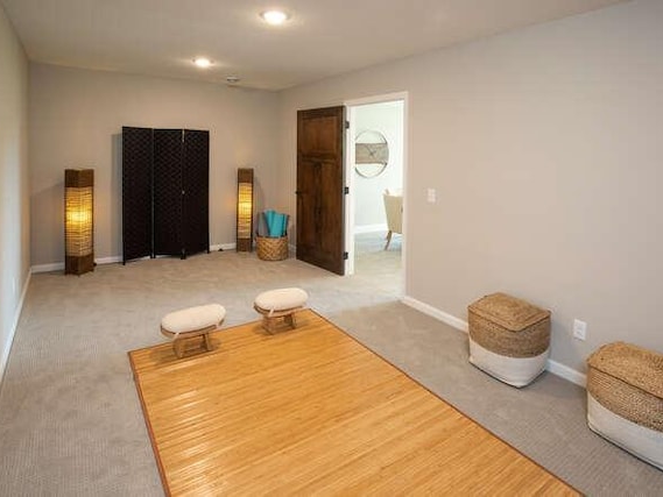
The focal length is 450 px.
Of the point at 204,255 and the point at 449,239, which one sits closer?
the point at 449,239

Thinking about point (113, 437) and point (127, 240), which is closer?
point (113, 437)

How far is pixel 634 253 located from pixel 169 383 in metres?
2.93

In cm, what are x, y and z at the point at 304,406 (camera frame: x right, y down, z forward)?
(-16, 92, 262)

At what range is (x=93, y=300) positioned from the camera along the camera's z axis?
14.3 ft

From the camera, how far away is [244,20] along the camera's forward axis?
3.27m

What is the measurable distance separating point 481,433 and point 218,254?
4.79 m

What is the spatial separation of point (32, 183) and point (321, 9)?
416 centimetres

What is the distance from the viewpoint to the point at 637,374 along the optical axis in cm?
227

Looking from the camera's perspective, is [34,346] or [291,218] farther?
[291,218]

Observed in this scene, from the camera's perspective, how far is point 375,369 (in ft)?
10.2

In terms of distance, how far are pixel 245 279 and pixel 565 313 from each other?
11.0 feet

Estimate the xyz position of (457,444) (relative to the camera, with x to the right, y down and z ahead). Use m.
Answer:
(0.64, 0.99, 2.31)

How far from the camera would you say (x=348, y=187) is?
5370 millimetres

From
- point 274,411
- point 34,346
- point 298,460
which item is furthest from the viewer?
point 34,346

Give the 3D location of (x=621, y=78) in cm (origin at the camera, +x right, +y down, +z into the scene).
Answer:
(169, -99, 268)

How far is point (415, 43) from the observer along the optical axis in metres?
3.75

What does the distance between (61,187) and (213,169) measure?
6.44ft

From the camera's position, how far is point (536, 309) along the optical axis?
3.09 metres

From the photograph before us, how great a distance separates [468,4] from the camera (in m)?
2.79

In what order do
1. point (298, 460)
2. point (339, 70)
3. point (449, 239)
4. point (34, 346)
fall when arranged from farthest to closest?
1. point (339, 70)
2. point (449, 239)
3. point (34, 346)
4. point (298, 460)

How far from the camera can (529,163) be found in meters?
3.24

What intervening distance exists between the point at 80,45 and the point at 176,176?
2.05 m
